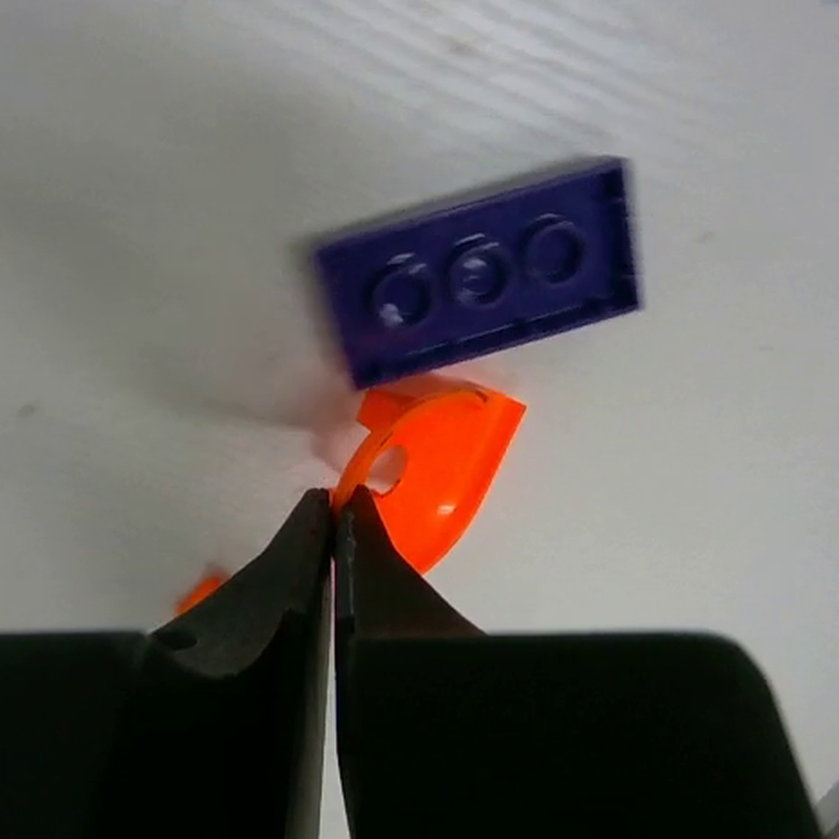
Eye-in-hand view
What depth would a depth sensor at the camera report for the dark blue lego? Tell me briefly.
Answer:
The estimated depth of the dark blue lego from the camera is 14.4 centimeters.
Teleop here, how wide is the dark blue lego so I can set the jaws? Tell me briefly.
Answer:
For the dark blue lego, the width is 3.0 centimeters.
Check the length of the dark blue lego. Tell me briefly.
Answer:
Tip to tip, the dark blue lego measures about 6.2 centimeters.
